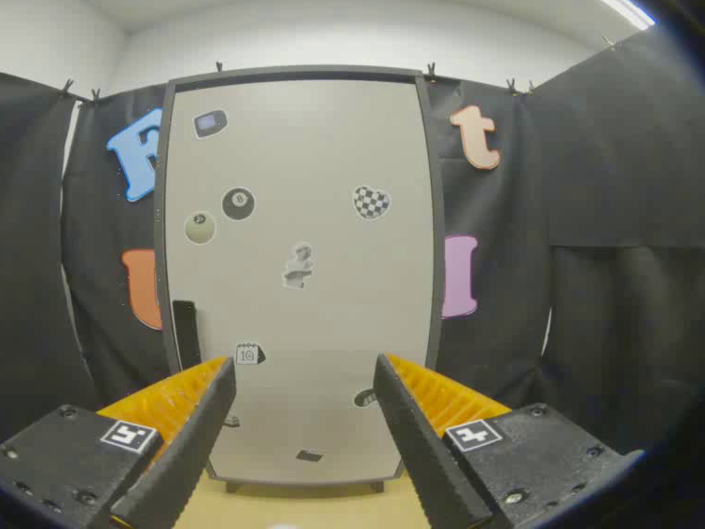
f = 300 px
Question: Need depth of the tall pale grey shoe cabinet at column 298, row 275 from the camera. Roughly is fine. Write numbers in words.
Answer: Three hundred sixty-seven millimetres

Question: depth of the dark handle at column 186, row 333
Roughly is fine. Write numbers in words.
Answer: Three hundred forty-five millimetres

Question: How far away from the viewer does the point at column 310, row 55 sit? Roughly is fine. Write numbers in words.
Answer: Nine hundred seventeen millimetres

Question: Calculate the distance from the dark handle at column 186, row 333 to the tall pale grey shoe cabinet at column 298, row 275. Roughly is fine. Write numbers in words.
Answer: One hundred seventy-eight millimetres

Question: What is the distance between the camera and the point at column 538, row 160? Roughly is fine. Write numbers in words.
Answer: Eight hundred sixty-eight millimetres

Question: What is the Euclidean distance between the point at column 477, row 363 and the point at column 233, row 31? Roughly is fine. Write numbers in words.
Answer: One thousand seven hundred ninety-eight millimetres

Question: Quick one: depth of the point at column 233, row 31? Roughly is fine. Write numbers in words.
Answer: Eight hundred fifty-three millimetres

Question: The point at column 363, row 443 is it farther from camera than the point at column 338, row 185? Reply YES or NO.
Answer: YES

